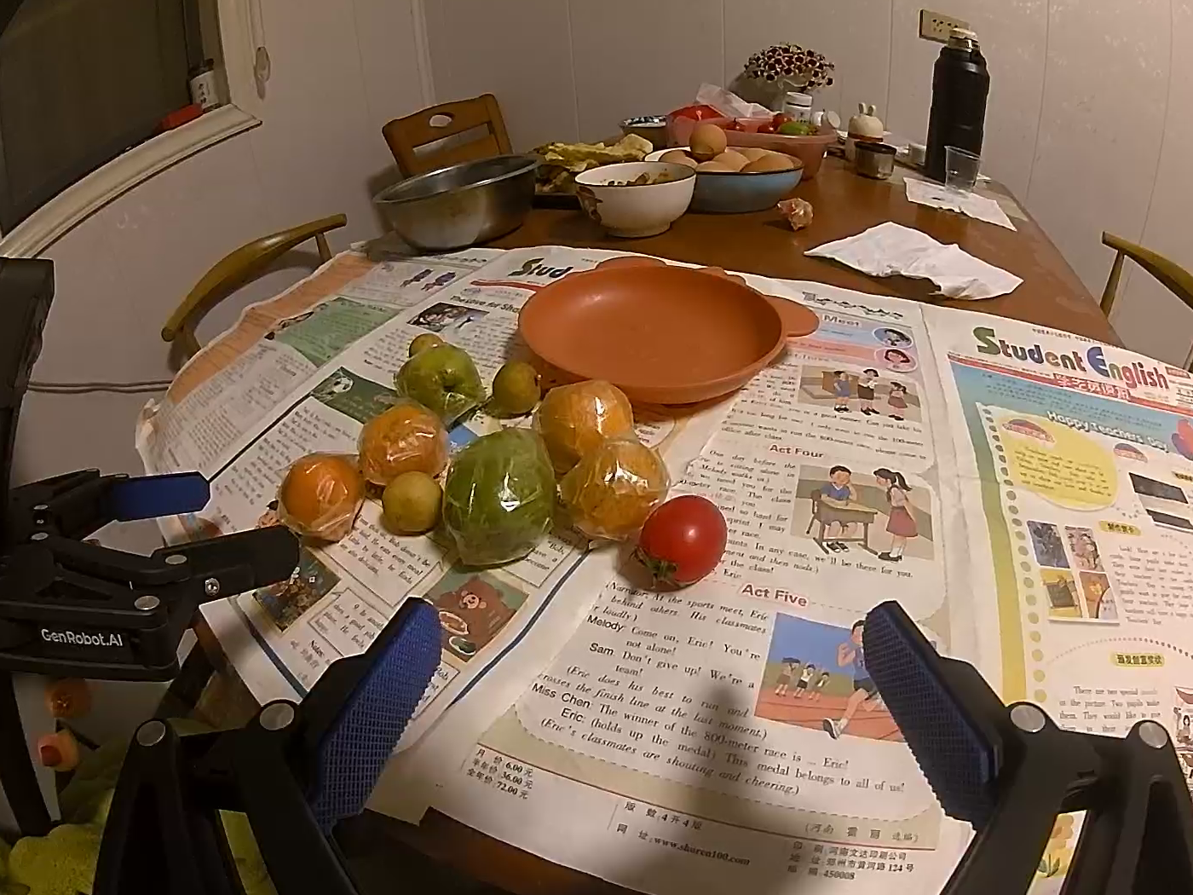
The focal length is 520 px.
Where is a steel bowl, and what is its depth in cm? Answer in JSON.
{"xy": [475, 201], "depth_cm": 43.3}
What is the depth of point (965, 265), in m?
0.41
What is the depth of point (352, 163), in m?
1.02
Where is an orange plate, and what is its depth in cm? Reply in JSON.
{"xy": [665, 332], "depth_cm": 31.3}
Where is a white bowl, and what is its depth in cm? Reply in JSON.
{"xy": [626, 209], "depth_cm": 42.3}
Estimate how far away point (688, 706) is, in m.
0.15
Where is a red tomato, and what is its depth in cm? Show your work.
Position in the image: (683, 536)
Endpoints: (647, 568), (721, 512)
Size in pixels = √((721 − 647)² + (568 − 512)²) = 93 px
Actual size ≈ 3.2 cm
Distance = focal length × actual size / size in pixels = 520 × 3.2 / 93 = 17.9 cm
